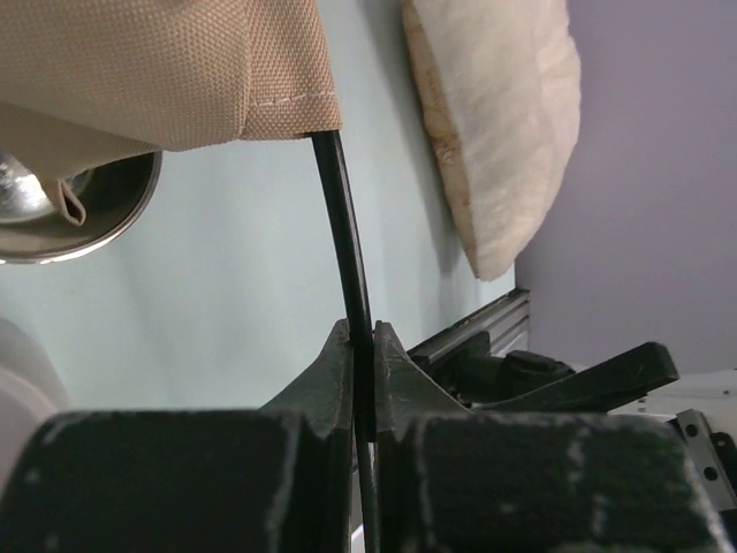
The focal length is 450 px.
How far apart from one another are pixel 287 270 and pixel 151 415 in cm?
31.8

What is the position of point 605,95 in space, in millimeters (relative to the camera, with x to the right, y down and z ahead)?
(366, -291, 701)

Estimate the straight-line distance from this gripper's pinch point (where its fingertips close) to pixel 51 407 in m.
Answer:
0.137

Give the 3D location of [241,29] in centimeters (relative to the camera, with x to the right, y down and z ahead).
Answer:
(-2.6, -5.0, 8.9)

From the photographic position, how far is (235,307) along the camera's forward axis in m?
0.311

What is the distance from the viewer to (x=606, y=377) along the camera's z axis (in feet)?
0.796

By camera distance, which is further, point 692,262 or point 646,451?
point 692,262

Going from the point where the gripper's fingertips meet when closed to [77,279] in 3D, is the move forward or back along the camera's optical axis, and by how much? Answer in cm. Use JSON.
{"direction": "forward", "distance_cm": 8.1}

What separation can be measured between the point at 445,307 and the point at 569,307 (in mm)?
342

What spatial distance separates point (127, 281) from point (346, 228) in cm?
19.4

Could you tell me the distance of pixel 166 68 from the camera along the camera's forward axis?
8.8 cm

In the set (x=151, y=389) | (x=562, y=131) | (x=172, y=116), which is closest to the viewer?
(x=172, y=116)

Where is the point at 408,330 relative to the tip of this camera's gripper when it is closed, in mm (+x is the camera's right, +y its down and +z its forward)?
(41, 38, 349)

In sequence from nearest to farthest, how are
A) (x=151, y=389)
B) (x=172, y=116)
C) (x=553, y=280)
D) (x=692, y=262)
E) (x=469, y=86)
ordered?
1. (x=172, y=116)
2. (x=151, y=389)
3. (x=469, y=86)
4. (x=692, y=262)
5. (x=553, y=280)

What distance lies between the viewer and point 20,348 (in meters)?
0.186

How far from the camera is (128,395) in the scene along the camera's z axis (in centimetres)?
25.4

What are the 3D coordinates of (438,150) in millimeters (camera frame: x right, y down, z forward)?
(73, -144, 498)

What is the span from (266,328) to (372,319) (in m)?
0.134

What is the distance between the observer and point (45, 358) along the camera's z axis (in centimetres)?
21.0

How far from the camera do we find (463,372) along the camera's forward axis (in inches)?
22.05

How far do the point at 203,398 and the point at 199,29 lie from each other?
0.255 meters

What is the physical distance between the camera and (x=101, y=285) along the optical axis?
0.240m

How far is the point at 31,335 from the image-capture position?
216 mm

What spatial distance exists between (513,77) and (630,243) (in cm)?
43.1

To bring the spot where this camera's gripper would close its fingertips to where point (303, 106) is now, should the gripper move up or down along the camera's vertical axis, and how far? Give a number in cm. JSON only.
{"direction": "up", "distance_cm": 5.6}

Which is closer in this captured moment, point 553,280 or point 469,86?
point 469,86

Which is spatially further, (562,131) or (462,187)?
(562,131)
